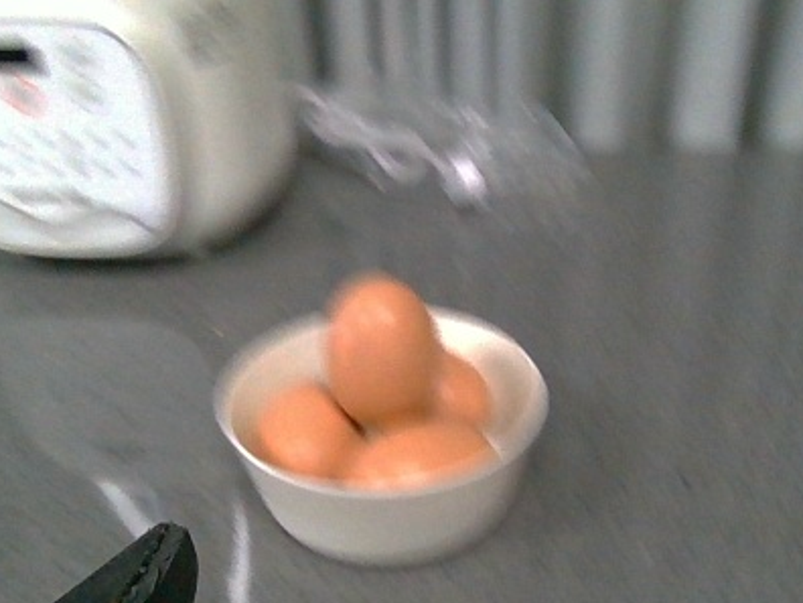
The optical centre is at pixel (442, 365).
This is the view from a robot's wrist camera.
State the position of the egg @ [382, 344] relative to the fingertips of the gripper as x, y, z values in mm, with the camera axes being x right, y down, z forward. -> -28, -29, 168
